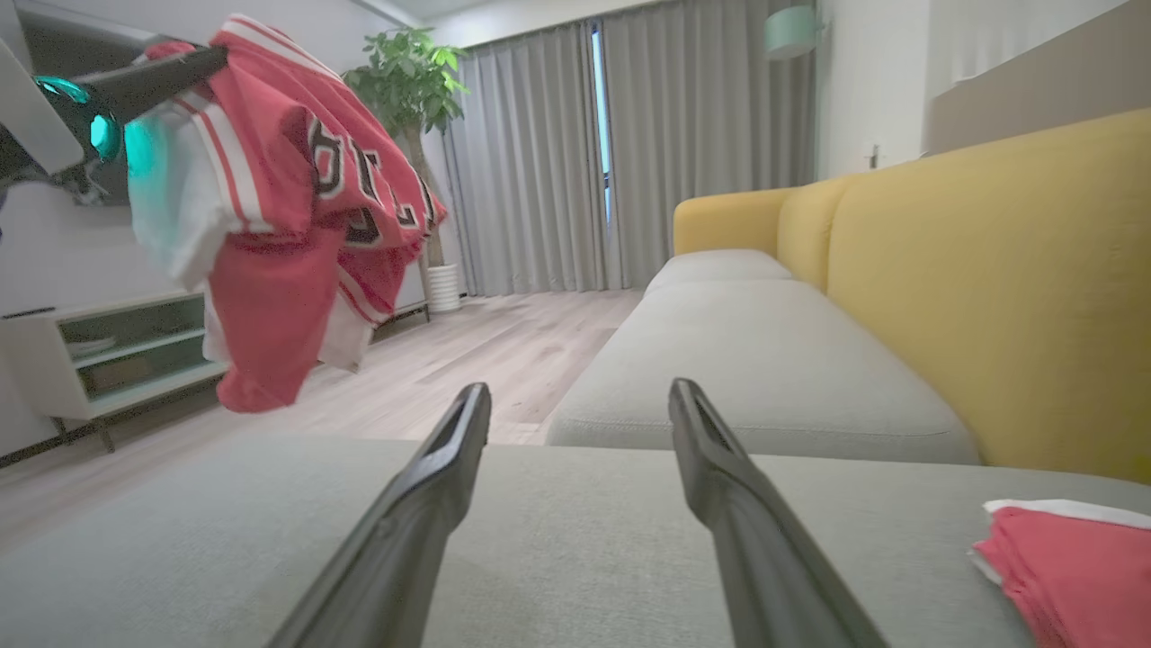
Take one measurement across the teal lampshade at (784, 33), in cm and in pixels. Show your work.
Physical size ≈ 30.2 cm
Edge pixels: (764, 36), (818, 29)
Apparent size = √((818 − 764)² + (36 − 29)²) = 54 px
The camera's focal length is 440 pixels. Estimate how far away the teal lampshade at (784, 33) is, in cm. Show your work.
Distance = focal length × physical size ÷ apparent size = 440 × 30.2 ÷ 54 = 246.1 cm
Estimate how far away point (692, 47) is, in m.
3.198
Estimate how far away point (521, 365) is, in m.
2.045
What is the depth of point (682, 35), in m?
3.198
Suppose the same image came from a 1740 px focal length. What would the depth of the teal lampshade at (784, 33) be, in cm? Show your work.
Distance = focal length × physical size ÷ apparent size = 1740 × 30.2 ÷ 54 = 973.1 cm
